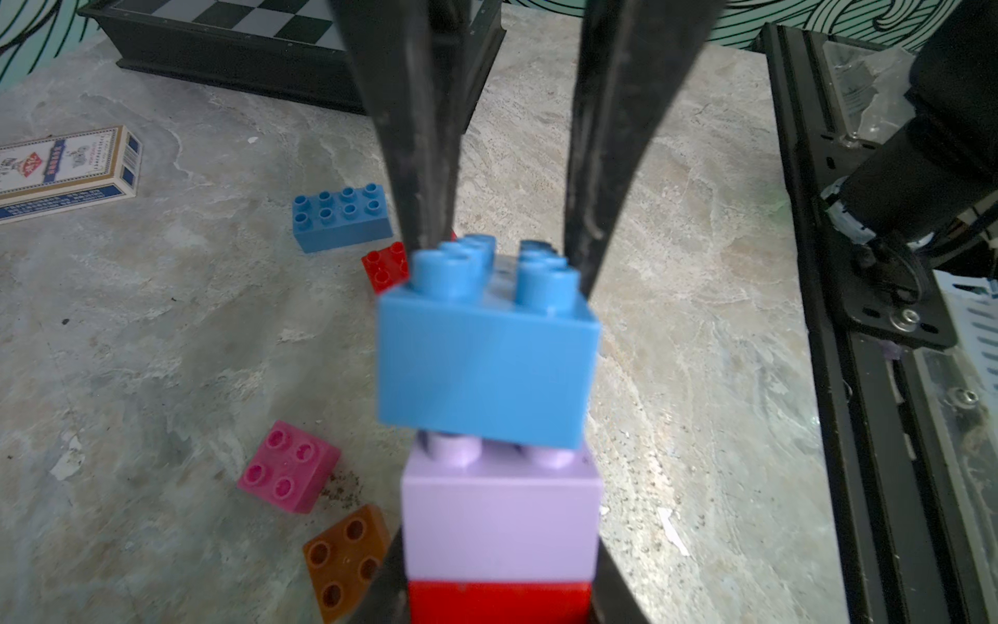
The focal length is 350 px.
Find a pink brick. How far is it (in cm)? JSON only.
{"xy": [289, 469], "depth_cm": 16.9}
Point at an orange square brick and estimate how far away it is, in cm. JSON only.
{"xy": [344, 555], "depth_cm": 15.4}
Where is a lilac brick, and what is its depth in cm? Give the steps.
Location: (500, 512)
Edges: (402, 505), (599, 512)
Apparent size = √((599 - 402)² + (512 - 505)²) = 197 px
Actual size ≈ 3.4 cm
Distance from the camera = focal length × actual size / apparent size = 350 × 3.4 / 197 = 6.0 cm
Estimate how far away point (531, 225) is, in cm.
26.7
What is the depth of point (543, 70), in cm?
36.6
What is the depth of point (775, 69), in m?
0.38
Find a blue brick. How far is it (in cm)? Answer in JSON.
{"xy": [334, 219], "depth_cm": 23.8}
